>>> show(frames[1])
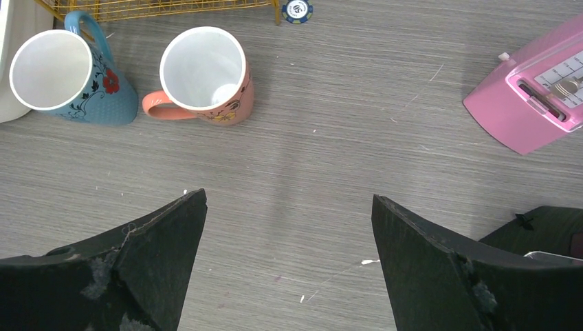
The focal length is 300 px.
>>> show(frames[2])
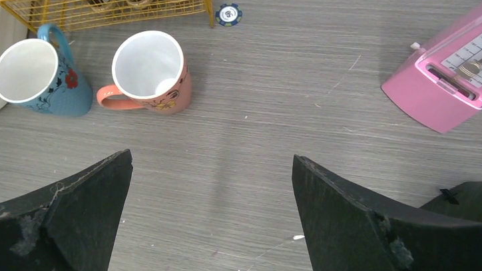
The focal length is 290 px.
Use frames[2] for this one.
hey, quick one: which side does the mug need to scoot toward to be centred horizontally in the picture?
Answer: right
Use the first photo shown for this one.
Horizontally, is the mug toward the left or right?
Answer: left
